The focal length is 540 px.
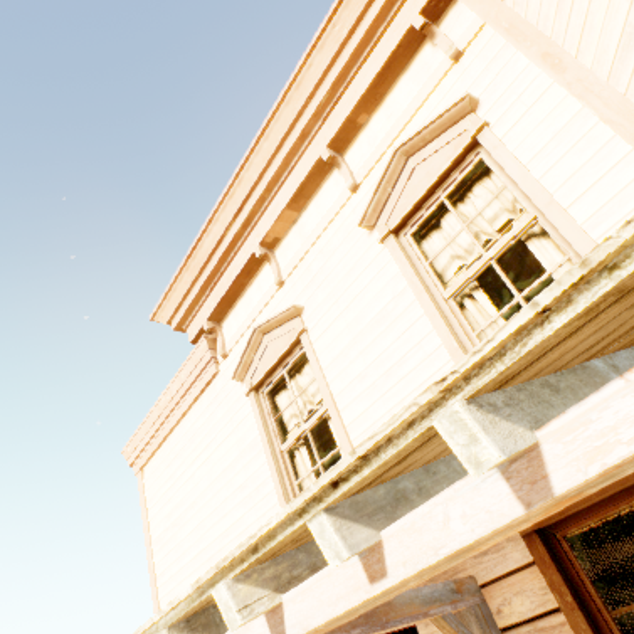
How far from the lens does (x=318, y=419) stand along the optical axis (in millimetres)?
5536

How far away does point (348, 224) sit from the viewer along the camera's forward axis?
549cm

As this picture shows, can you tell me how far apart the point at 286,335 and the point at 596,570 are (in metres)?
3.46

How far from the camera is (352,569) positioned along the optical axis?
207 cm

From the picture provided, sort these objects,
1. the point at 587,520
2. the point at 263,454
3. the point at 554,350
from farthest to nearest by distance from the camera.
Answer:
the point at 263,454, the point at 587,520, the point at 554,350

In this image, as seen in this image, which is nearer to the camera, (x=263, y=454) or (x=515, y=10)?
(x=515, y=10)

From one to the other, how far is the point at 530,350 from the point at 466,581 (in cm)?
297

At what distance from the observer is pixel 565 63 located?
396cm

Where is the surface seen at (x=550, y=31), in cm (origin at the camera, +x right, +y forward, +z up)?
(161, 409, 201)

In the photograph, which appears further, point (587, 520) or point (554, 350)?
point (587, 520)

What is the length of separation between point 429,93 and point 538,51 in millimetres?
977

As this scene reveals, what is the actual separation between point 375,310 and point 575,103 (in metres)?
2.13

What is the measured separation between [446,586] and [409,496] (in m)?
1.83

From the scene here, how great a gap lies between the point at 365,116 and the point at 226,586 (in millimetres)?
4607

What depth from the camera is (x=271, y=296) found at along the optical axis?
20.7 feet

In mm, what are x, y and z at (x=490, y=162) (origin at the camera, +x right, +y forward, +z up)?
(1298, 4390, 1190)

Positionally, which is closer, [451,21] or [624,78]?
[624,78]

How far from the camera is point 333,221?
224 inches

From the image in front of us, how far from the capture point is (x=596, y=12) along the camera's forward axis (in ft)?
11.9

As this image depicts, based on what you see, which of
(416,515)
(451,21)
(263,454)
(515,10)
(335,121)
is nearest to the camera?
(416,515)

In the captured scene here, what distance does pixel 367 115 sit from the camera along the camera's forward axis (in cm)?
550

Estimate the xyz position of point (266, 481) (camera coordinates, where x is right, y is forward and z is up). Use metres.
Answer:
(-0.58, 5.88, -1.82)

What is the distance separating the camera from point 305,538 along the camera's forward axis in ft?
8.07
